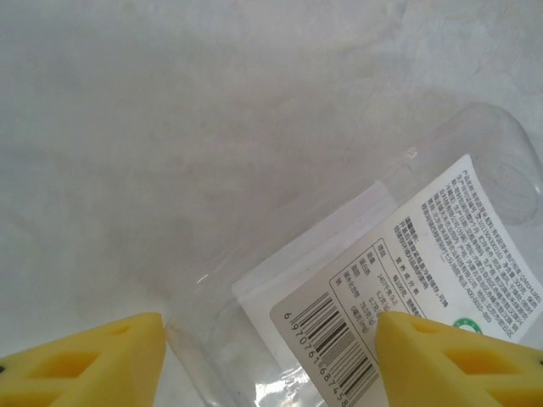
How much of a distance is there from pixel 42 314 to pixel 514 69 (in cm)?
26.9

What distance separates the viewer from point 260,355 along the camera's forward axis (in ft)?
0.436

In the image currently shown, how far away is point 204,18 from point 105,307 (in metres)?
0.122

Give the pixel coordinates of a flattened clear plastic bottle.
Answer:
[407, 254]

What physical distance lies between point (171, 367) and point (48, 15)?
0.137m

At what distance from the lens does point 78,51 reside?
12.3 cm

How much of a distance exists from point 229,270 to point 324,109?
84 mm

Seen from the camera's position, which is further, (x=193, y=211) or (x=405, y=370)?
(x=193, y=211)

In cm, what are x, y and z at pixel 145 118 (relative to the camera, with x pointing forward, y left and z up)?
(12.8, 4.7, 3.3)

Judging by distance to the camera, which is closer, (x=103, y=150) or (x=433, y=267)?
(x=433, y=267)

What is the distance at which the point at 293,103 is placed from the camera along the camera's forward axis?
14.9cm

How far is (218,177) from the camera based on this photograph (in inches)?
5.32

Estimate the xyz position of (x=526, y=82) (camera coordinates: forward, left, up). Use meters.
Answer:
(0.201, -0.158, 0.074)

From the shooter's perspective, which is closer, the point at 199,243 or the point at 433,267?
the point at 433,267

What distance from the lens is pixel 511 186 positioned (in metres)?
0.186

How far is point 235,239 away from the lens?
0.135 m

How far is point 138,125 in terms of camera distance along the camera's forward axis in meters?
0.127

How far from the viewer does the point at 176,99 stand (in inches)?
5.22
